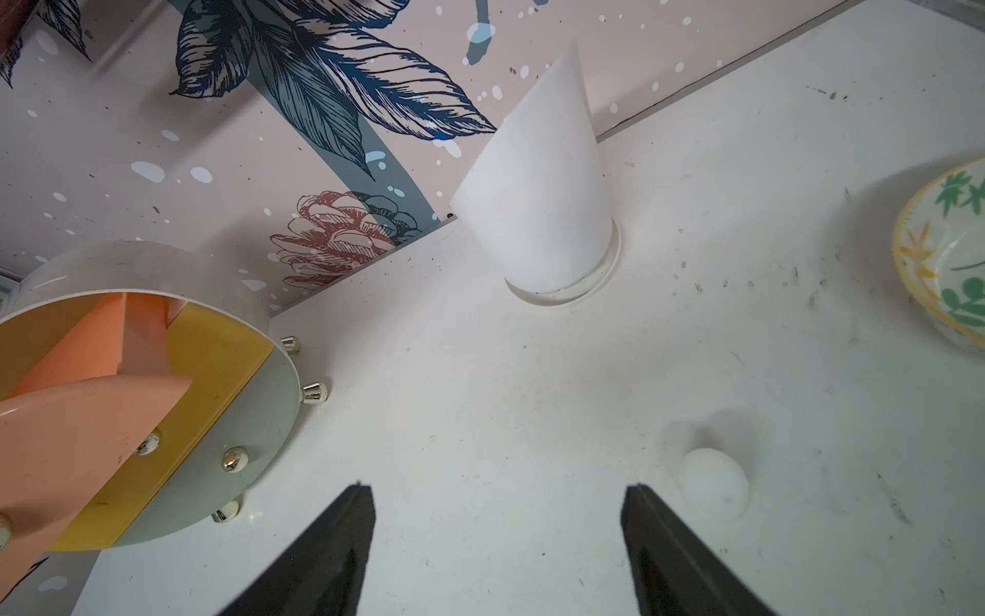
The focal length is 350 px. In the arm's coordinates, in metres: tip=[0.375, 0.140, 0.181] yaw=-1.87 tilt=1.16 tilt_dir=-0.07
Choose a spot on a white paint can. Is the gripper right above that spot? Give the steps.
White paint can: pixel (713, 483)
Where the gripper would land: (620, 546)
Gap right in the picture: about 0.061 m
Gap up in the picture: about 0.024 m
Picture right, in the arm's axes = (cos(yaw), sin(yaw)) = (cos(-1.87), sin(-1.87)) = (-0.295, -0.956)
Picture up, in the arm's axes = (-sin(yaw), cos(yaw)) = (0.956, -0.295)
Move = gap right * picture right + gap up * picture up = 0.061 * (-0.295, -0.956) + 0.024 * (0.956, -0.295) = (0.005, -0.065) m
New position = tip + move = (0.375, 0.140) + (0.005, -0.065) = (0.380, 0.075) m
Length of the move = sqrt(0.005^2 + (-0.065)^2) = 0.065 m
Lined up (within 0.02 m)? 0.065 >= 0.02, so no
